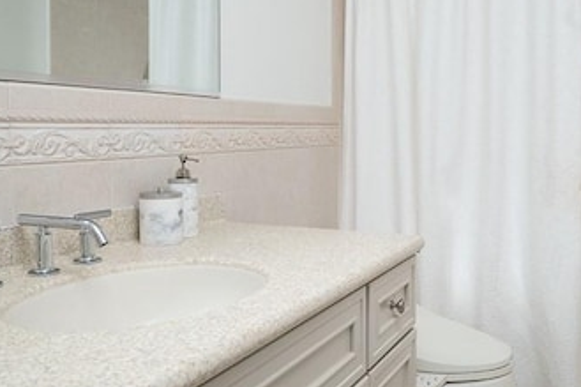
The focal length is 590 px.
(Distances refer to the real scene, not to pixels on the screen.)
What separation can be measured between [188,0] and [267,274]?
2.65ft

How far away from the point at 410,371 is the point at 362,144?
94 centimetres

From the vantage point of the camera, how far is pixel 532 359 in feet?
6.42

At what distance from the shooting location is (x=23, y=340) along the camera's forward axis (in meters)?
0.73

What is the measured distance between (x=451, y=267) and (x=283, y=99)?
816mm

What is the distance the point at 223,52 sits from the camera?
1597 mm

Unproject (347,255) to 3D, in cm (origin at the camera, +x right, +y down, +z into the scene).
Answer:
(11, 12, 113)

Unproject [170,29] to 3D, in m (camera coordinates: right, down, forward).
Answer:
(-0.28, -0.40, 1.45)

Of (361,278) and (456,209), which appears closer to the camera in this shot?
(361,278)

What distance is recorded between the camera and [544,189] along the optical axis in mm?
1816

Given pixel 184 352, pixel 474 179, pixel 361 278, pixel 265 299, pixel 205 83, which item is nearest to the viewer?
pixel 184 352

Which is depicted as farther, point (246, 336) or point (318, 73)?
point (318, 73)

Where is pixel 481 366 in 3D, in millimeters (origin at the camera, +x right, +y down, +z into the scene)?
(515, 465, 1549)

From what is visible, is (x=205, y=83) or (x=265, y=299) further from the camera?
(x=205, y=83)

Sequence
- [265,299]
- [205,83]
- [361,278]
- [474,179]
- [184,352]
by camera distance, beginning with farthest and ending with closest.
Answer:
[474,179], [205,83], [361,278], [265,299], [184,352]

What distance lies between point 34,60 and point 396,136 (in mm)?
1233

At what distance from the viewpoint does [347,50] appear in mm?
2110

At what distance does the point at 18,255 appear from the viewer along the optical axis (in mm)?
1079

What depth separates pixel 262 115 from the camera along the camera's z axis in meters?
1.74

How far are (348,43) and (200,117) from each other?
82 cm

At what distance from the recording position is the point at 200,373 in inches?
25.5

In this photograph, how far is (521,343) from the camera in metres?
1.94

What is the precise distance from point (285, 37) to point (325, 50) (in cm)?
28
